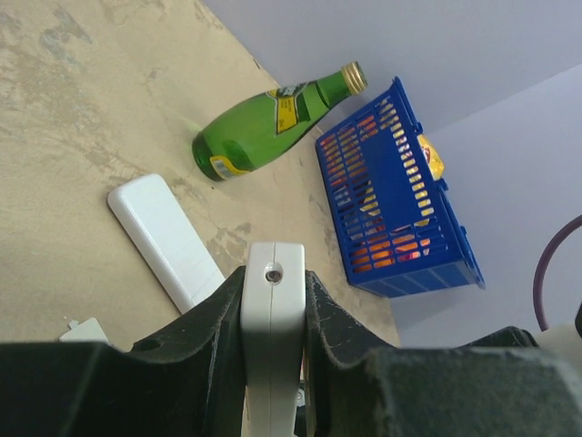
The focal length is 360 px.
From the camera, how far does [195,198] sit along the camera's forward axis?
1.151 ft

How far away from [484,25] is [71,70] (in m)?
0.710

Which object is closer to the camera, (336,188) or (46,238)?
(46,238)

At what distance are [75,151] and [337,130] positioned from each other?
0.562 metres

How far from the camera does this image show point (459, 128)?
0.921 m

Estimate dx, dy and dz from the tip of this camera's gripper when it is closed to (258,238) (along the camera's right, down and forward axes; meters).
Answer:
(-0.038, -0.004, 0.280)

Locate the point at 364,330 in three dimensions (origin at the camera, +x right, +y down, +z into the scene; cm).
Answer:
(1.6, 2.7, 8.6)

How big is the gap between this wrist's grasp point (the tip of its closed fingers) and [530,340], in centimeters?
13.5

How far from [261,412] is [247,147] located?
260 mm

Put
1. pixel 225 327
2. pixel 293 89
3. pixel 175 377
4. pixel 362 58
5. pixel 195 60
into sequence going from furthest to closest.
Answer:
pixel 362 58 → pixel 195 60 → pixel 293 89 → pixel 225 327 → pixel 175 377

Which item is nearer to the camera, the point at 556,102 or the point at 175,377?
the point at 175,377

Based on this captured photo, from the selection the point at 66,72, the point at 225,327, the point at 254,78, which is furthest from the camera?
the point at 254,78

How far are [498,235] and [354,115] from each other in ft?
1.384

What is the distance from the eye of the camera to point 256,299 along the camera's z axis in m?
0.108

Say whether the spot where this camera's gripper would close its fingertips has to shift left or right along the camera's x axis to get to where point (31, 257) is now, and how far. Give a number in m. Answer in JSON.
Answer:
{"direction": "left", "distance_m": 0.145}

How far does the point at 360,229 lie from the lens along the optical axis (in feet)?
2.132

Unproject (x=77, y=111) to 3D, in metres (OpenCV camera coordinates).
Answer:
(-0.166, -0.083, 0.266)

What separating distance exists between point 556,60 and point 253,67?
694 millimetres

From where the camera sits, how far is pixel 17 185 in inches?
8.25

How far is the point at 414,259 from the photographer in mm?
578

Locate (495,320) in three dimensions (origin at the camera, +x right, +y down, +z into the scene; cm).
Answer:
(41.8, 20.8, 74.0)

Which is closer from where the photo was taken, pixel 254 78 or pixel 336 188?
pixel 254 78

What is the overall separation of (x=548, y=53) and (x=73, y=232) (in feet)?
3.144

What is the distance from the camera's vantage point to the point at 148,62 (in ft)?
1.195

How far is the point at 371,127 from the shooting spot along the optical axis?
2.261 ft

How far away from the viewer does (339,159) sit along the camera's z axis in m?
0.717

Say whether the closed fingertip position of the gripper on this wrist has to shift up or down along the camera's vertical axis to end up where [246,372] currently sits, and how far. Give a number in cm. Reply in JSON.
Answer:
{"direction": "down", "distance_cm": 2.6}
